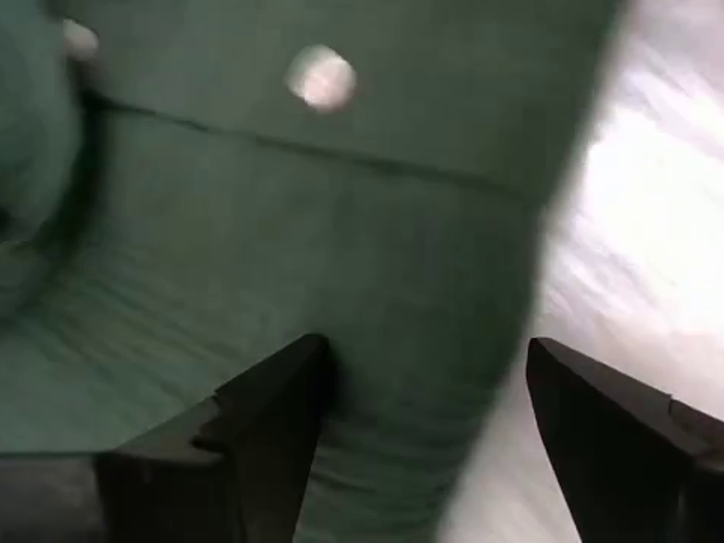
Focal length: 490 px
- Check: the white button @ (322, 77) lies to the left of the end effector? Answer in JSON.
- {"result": true}
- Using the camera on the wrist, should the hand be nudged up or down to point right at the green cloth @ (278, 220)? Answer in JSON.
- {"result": "up"}
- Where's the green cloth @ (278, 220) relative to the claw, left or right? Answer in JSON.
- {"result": "left"}
